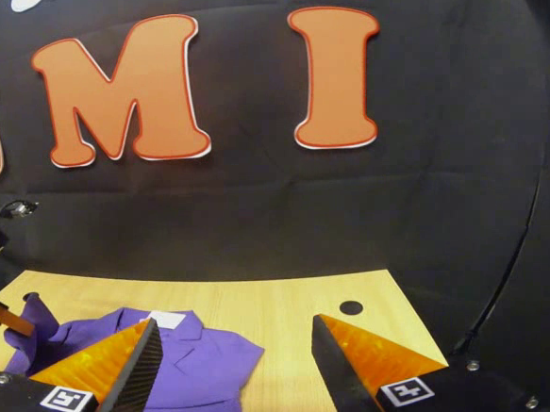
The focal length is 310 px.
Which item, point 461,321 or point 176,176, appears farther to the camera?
point 461,321

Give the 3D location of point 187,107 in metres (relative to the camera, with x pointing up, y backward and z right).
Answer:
(0.198, -0.494, -0.151)

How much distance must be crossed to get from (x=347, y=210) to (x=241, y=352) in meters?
0.393

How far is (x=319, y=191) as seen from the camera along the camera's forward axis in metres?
0.617

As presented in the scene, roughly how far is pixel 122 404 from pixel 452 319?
1.016m

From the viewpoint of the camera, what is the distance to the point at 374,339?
12.2cm

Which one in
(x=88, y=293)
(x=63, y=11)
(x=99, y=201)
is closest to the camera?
(x=63, y=11)

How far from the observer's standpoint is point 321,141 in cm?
55.0

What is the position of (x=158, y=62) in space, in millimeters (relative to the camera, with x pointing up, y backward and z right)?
(285, -442, -195)

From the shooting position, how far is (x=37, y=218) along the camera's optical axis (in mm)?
602

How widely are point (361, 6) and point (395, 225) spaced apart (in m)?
0.536

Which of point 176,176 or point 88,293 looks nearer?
point 176,176

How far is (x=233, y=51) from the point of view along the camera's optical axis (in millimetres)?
449

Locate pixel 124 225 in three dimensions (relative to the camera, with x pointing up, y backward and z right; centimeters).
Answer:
(-5.5, -63.1, -34.4)

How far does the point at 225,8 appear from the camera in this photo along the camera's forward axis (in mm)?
405

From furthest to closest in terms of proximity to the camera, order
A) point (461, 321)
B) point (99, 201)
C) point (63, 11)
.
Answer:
point (461, 321) > point (99, 201) > point (63, 11)

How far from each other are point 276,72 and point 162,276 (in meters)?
0.618

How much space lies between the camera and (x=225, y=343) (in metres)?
0.531

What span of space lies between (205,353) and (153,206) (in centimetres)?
36.2

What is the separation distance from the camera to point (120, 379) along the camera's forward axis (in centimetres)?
8.4

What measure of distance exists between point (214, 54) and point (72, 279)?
2.594 ft

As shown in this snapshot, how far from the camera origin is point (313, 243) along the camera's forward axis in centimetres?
69.7

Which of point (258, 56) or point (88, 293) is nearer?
point (258, 56)
